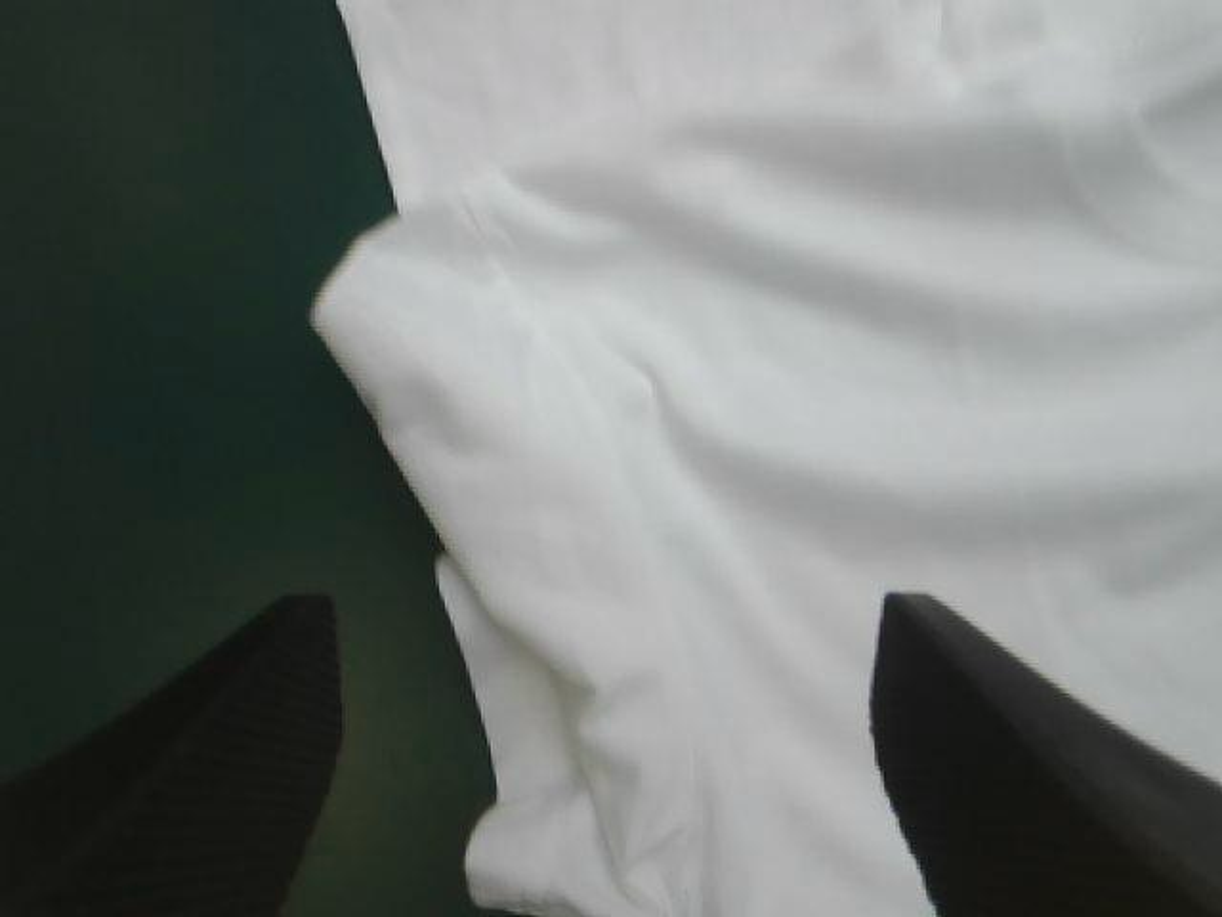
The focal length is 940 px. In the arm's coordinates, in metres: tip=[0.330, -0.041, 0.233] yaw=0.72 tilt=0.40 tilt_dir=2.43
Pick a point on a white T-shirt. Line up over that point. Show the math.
White T-shirt: at (749, 362)
Where the gripper would land: (641, 535)
Error right in the picture ≈ 0.034 m
Error up in the picture ≈ 0.051 m
Picture right, in the arm's axes = (cos(yaw), sin(yaw)) = (cos(0.72), sin(0.72)) = (0.752, 0.659)
Picture up, in the arm's axes = (-sin(yaw), cos(yaw)) = (-0.659, 0.752)
Move = error right × picture right + error up × picture up = 0.034 × (0.752, 0.659) + 0.051 × (-0.659, 0.752) = (-0.008, 0.061) m
Goal = tip + move = (0.330, -0.041) + (-0.008, 0.061) = (0.322, 0.020) m
Distance to move = √((-0.008)² + 0.061²) = 0.062 m
Lined up before the move (within 0.02 m)? 0.062 ≥ 0.02, so no
